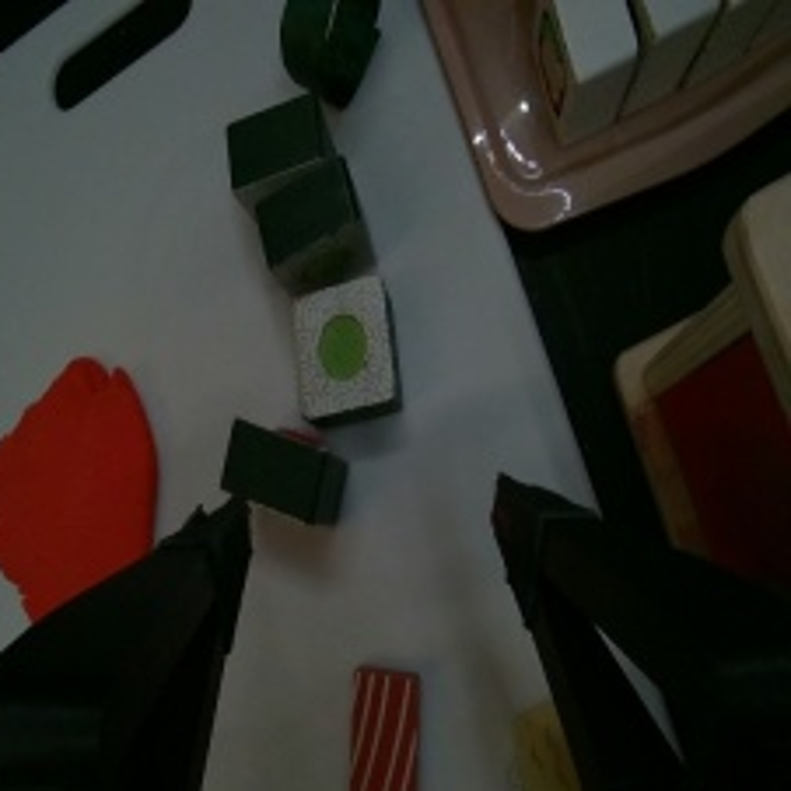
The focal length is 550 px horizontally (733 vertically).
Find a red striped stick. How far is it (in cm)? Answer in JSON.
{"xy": [383, 764], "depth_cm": 20.4}
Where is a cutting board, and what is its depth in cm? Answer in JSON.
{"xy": [106, 211], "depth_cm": 26.6}
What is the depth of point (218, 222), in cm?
25.2
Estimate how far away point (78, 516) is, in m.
0.244
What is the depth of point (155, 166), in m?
0.263
